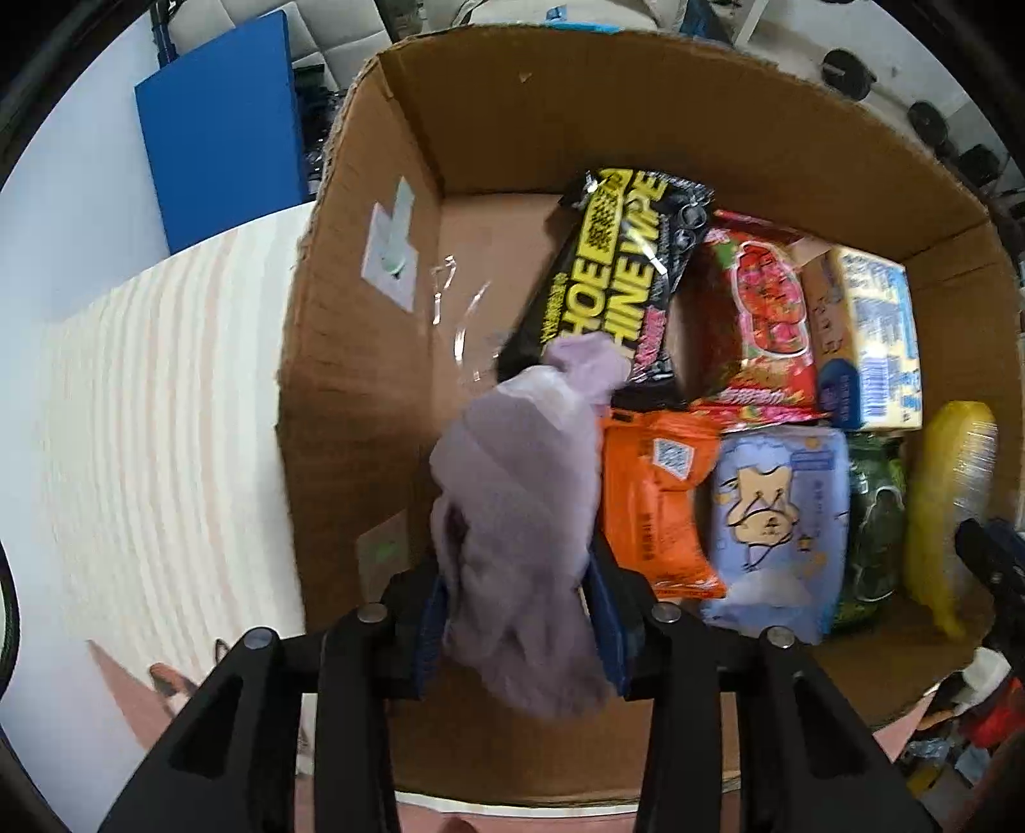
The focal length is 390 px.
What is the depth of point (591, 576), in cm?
9.1
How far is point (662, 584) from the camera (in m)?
0.132
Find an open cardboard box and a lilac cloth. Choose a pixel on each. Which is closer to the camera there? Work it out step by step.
Open cardboard box: pixel (359, 359), depth ~ 12.1 cm
Lilac cloth: pixel (523, 487), depth ~ 8.8 cm
Comparison: 8.8 < 12.1
Closer to the camera: lilac cloth
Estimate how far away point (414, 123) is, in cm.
12.7
